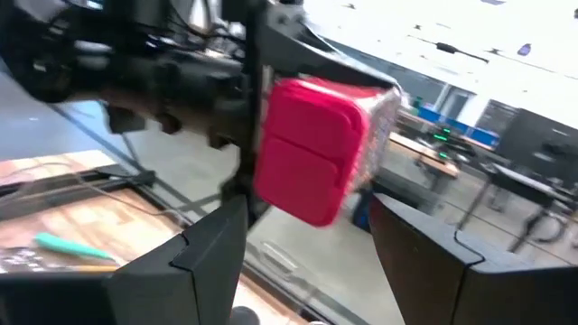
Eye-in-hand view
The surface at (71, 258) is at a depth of 0.458 metres.
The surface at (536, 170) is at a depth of 2.548 metres.
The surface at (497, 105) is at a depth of 3.471 metres.
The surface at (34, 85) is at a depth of 0.210 metres.
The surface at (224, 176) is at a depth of 2.832 metres.
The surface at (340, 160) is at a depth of 0.125 metres.
